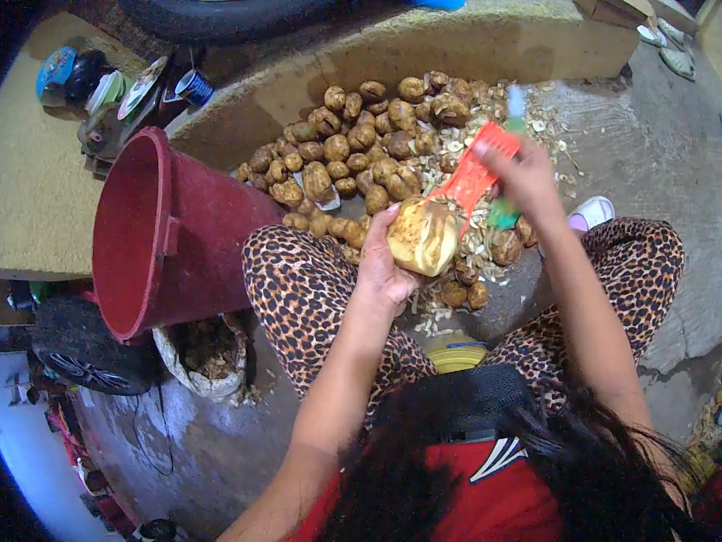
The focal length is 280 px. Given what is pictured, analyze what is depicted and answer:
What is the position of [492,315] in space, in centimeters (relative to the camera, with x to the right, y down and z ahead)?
(35.4, 12.3, 69.2)

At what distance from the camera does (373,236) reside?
1.019ft

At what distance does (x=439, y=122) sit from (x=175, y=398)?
5.073 feet

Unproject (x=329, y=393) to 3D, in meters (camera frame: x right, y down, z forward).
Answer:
(-0.039, 0.142, 0.302)

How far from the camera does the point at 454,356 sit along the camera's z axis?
0.447 meters

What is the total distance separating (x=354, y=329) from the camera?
311 mm

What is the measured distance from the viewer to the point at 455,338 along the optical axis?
72.2 cm

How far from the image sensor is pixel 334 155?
72.5 cm

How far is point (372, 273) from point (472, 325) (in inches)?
20.24

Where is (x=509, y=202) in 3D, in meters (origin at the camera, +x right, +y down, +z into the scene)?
(0.157, -0.073, 0.261)

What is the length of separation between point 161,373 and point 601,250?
1.739 metres

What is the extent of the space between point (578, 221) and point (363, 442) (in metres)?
0.689

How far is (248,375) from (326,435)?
0.704m

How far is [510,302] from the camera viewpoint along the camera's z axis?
67.4cm

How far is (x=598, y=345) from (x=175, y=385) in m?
1.509

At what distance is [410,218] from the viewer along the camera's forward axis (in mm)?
298

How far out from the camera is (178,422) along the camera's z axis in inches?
39.92

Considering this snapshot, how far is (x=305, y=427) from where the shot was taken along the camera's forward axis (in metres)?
0.296
